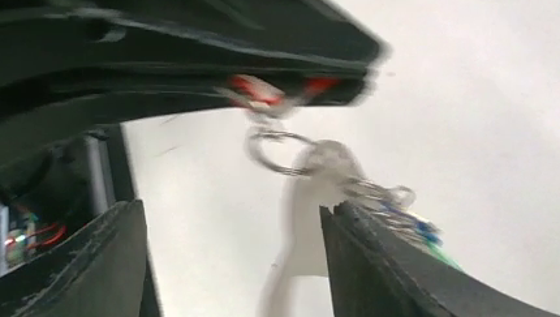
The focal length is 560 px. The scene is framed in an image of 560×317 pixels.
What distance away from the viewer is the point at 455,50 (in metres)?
0.539

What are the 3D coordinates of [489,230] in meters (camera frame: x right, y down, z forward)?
(0.153, 0.053, 0.435)

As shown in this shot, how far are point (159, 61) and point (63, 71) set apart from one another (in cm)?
2.7

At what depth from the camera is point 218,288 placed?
47.1cm

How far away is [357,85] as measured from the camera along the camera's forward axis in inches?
6.95

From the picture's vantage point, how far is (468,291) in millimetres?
88

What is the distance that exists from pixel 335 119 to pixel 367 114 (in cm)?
3.1

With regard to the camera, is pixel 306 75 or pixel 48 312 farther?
pixel 306 75

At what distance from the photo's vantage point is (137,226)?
13.7 centimetres

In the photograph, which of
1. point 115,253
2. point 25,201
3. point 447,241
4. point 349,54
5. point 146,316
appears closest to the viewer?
point 115,253

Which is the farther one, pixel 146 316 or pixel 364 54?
pixel 146 316

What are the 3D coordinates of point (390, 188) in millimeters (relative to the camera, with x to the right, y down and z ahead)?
(88, 24, 480)

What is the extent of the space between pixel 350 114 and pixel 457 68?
0.344 feet

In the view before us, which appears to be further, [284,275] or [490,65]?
[490,65]

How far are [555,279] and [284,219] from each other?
20.8 centimetres

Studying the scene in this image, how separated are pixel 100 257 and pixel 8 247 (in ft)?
1.742

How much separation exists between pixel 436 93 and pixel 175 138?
0.264m

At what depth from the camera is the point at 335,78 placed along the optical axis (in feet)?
0.569

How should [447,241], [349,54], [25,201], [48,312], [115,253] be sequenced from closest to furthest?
[48,312] → [115,253] → [349,54] → [447,241] → [25,201]

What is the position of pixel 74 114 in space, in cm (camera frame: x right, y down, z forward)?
(-6.2, -1.3, 16.2)

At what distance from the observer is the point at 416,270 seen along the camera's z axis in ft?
0.315

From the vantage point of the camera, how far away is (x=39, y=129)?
6.30 inches

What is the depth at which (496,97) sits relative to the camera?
497 mm
